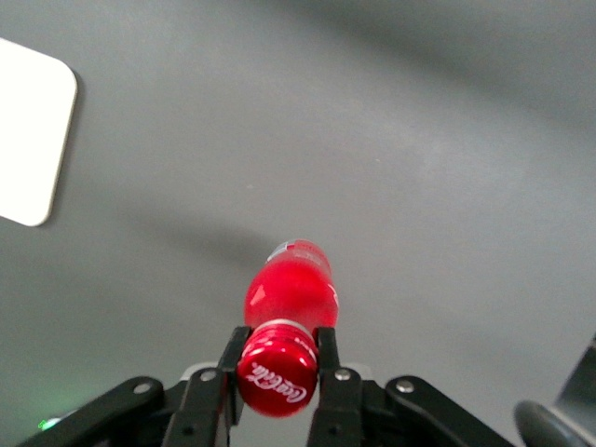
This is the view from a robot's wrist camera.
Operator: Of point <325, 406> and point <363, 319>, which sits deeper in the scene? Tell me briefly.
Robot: The more distant is point <363, 319>.
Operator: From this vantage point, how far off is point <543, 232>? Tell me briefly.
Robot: About 53.1 cm.
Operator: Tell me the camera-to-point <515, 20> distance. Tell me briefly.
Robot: Around 49.1 cm.
